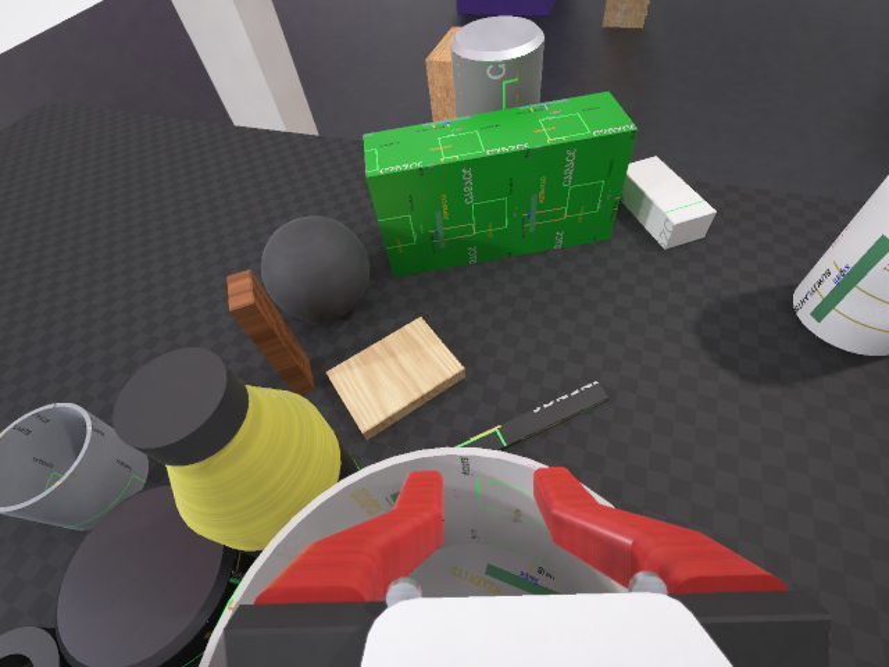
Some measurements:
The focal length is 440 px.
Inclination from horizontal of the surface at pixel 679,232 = 90 degrees
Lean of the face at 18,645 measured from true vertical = 90 degrees
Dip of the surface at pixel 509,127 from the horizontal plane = 0 degrees
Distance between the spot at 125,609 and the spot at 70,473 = 2.9 in
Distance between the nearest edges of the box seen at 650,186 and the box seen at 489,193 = 0.9 in
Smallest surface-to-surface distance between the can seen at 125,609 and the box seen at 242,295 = 2.8 in
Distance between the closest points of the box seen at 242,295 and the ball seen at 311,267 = 0.6 in
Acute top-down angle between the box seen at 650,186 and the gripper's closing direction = 74 degrees
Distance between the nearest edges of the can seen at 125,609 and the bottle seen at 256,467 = 0.6 in
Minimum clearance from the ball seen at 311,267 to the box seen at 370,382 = 1.2 in
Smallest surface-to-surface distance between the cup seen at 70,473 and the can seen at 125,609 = 0.7 in
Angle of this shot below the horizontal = 54 degrees
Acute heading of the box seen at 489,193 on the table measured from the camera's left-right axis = 8 degrees
